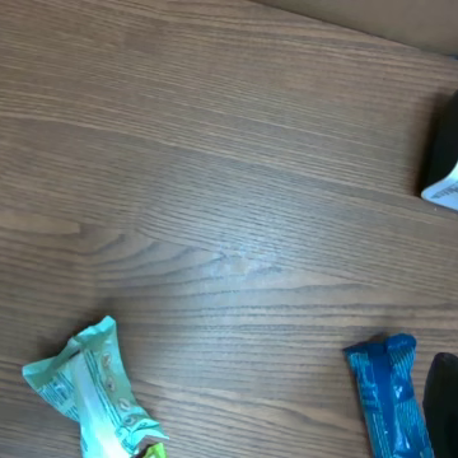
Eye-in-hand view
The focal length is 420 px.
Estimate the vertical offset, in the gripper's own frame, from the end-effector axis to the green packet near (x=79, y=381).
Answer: In the wrist view, the vertical jog that puts the tool tip in line with the green packet near (x=79, y=381) is 168 mm down.
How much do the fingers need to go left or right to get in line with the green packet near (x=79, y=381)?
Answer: The lateral offset of the green packet near (x=79, y=381) from the gripper fingertips is 92 mm to the left.
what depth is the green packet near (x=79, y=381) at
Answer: In camera coordinates, the green packet near (x=79, y=381) has a depth of 312 mm.
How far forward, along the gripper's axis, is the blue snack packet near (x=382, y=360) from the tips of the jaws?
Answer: The approach depth from the fingertips to the blue snack packet near (x=382, y=360) is about 205 mm.
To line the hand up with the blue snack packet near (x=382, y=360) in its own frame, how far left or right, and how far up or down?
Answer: The sideways and vertical offset from the gripper's axis to the blue snack packet near (x=382, y=360) is 160 mm to the right and 191 mm down.
